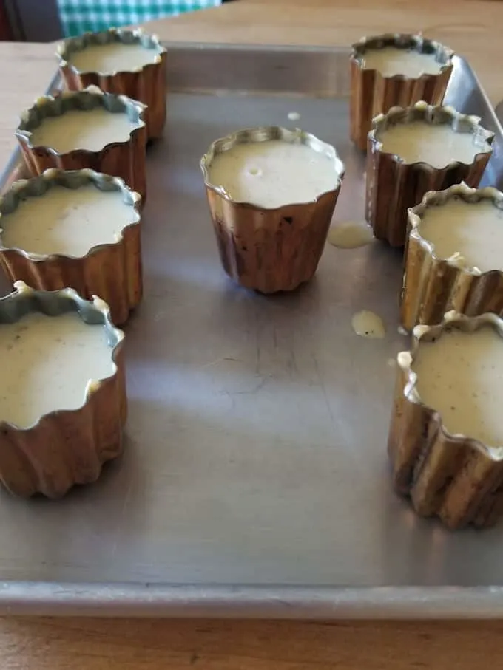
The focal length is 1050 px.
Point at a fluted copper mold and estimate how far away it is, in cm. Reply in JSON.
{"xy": [270, 230], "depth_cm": 39.6}
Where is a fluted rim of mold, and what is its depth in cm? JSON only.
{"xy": [264, 137], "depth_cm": 43.7}
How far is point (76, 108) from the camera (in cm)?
45.6
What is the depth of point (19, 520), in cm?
35.0
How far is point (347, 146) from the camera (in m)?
0.502
